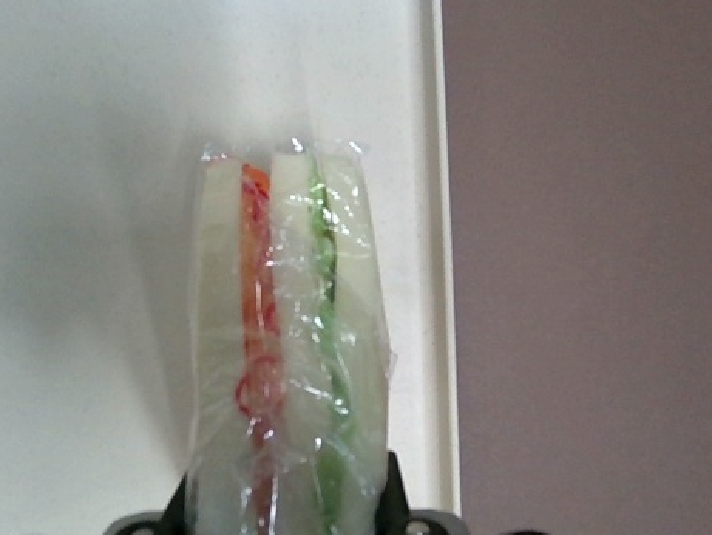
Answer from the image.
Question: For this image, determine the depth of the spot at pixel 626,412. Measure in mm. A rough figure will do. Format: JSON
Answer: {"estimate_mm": 259}

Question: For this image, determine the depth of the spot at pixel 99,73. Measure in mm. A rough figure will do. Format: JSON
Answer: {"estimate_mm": 207}

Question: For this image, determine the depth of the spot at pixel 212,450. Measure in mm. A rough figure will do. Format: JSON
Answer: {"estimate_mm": 127}

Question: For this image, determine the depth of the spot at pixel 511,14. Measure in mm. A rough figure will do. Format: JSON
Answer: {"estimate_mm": 239}

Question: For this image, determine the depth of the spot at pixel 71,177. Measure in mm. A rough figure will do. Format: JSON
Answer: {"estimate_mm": 207}

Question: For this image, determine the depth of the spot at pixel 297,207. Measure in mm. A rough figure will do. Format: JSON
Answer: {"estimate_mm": 170}

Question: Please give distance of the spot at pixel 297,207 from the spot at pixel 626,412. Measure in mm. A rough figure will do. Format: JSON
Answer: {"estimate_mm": 179}

